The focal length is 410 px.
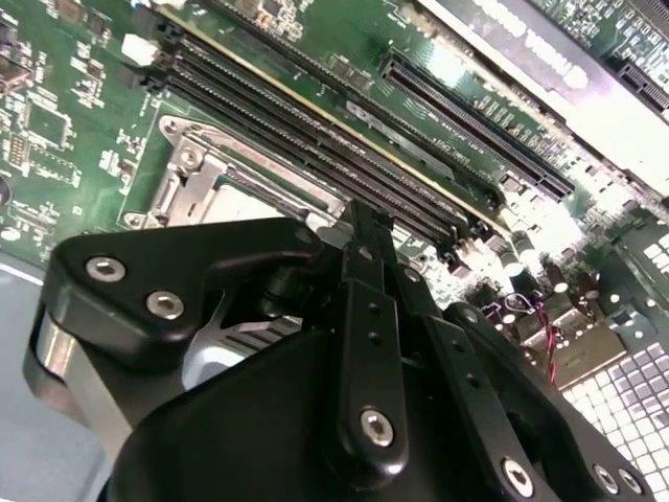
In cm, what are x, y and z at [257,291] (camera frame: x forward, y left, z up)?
(10.5, 1.9, -1.1)

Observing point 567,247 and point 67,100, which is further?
point 567,247

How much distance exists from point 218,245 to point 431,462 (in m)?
0.060

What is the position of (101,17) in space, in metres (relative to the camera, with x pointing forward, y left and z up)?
(0.144, 0.082, 0.082)

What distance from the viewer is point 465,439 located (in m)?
0.070

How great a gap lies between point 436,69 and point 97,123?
0.448 feet

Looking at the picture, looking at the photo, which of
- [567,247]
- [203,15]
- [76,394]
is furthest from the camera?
[567,247]

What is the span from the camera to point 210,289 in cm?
8.8

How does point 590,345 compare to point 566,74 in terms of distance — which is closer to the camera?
point 566,74

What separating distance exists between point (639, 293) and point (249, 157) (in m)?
0.182

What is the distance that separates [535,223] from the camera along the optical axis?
0.183m

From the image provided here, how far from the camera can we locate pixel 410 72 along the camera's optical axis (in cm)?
13.9

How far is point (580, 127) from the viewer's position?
0.087 metres

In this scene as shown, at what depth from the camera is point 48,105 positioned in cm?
16.6

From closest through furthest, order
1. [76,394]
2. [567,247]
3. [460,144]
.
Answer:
[76,394]
[460,144]
[567,247]

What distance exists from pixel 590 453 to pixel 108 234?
0.103 meters

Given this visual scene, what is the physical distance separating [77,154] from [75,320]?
141 millimetres

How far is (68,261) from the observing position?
0.069 meters

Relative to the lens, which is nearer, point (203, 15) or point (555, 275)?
point (203, 15)

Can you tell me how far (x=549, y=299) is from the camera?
0.680ft

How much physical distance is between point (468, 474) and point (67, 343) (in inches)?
2.80

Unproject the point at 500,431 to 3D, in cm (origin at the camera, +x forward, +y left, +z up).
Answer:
(7.3, -3.0, -3.2)

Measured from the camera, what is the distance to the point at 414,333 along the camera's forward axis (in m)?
0.101
